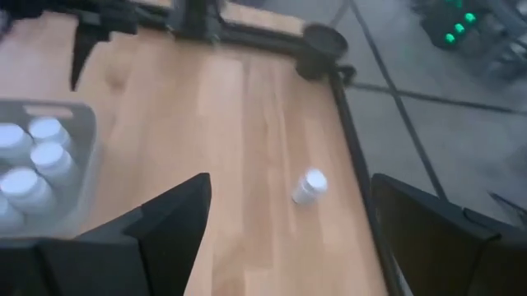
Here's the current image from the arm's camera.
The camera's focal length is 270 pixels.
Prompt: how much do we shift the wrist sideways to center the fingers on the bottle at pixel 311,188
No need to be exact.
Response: 7 centimetres right

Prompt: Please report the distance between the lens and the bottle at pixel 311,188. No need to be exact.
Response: around 44 centimetres

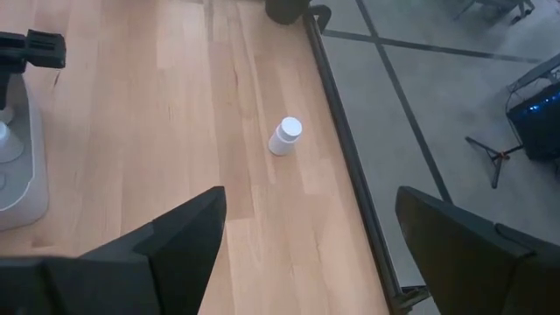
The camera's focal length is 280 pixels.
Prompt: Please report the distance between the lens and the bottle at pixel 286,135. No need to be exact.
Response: around 46 centimetres

